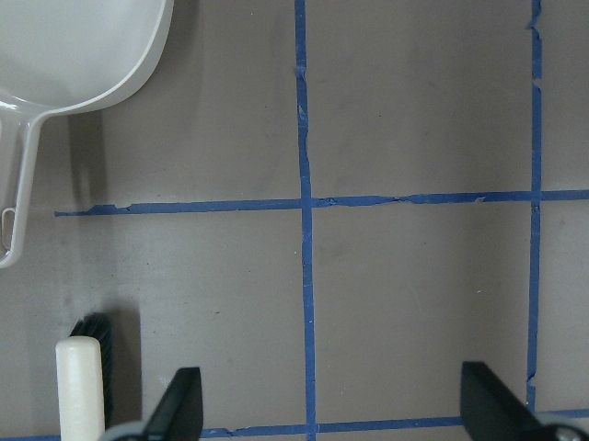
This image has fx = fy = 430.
Q1. Compute the depth of the surface at x=347, y=254 in camera coordinates.
A1. 0.439 meters

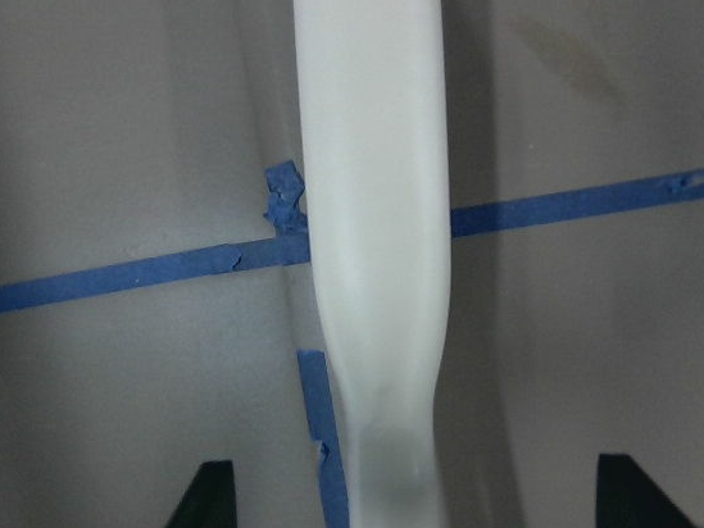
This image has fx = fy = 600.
Q2. Compute the depth of the surface at x=413, y=390 in camera coordinates.
A2. 0.161 meters

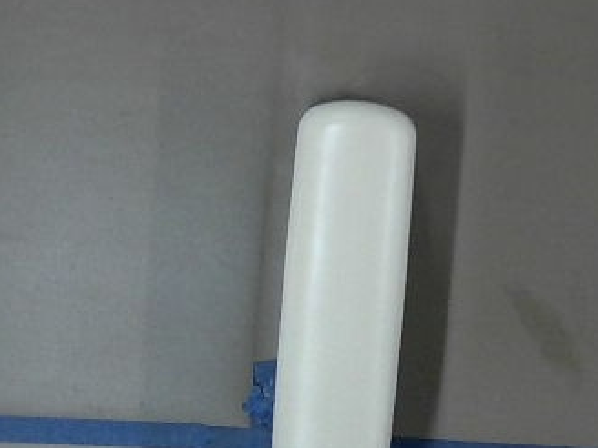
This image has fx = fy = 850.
Q3. Compute the depth of the surface at x=518, y=166 in camera coordinates.
A3. 0.332 meters

